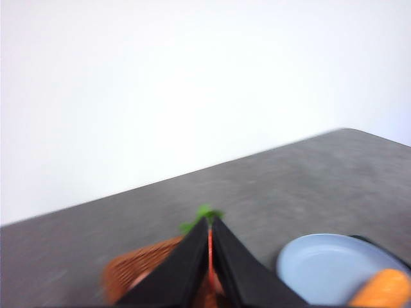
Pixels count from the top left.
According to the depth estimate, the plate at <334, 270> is 49.6 centimetres from the camera.
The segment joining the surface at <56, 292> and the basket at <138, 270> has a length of 14.2 centimetres.
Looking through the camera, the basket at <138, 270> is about 45.2 centimetres away.
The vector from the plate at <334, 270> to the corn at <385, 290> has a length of 9.2 centimetres.
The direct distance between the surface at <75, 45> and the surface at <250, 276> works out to 61.4 centimetres.
